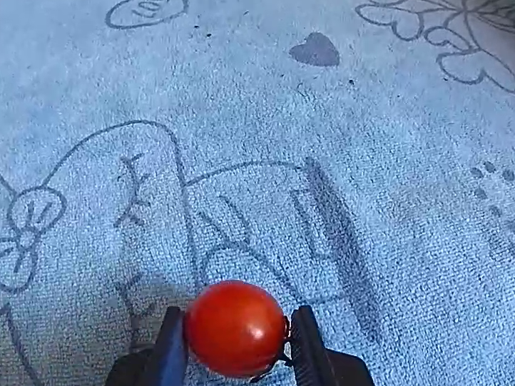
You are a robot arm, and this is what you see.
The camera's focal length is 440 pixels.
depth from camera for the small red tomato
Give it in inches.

4.3 inches

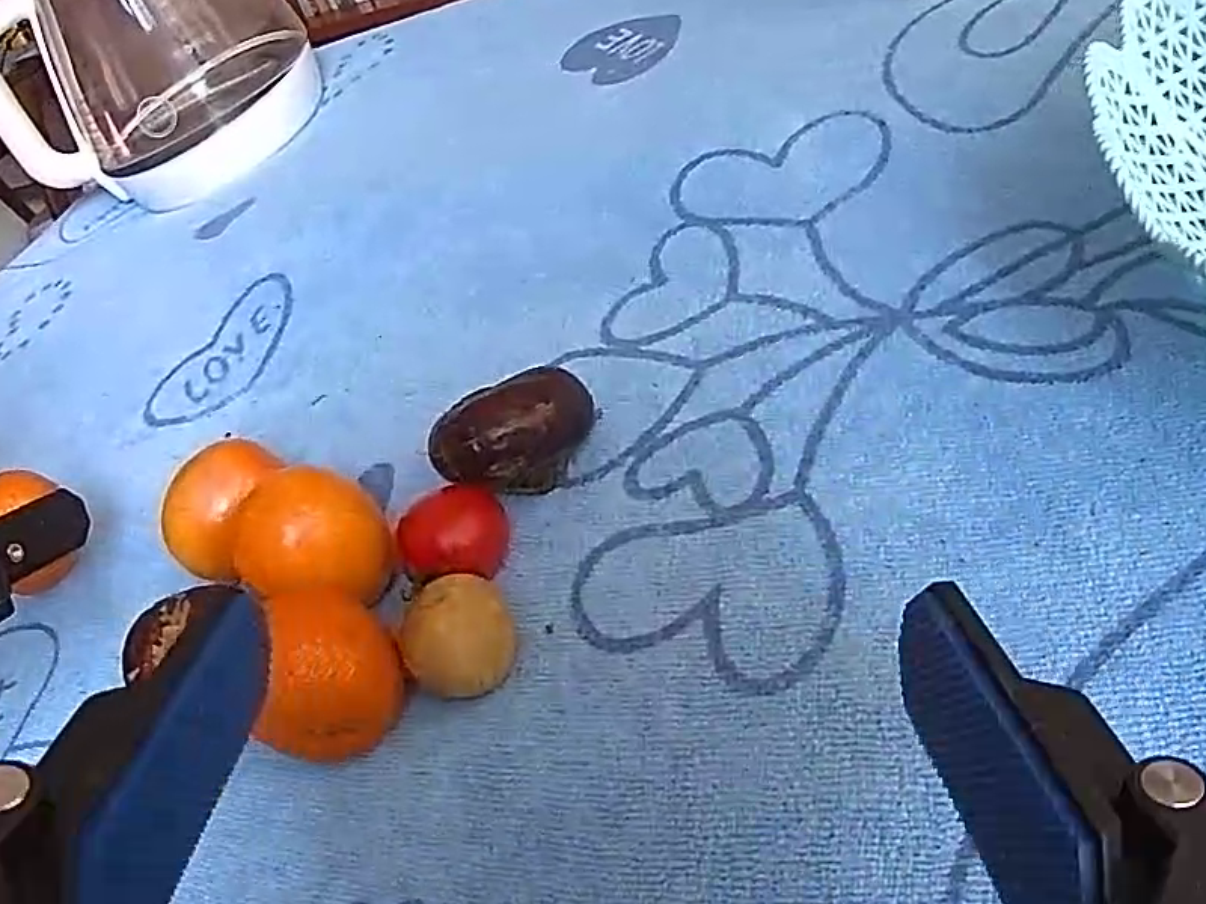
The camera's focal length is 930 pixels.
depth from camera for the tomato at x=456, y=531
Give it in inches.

8.3 inches

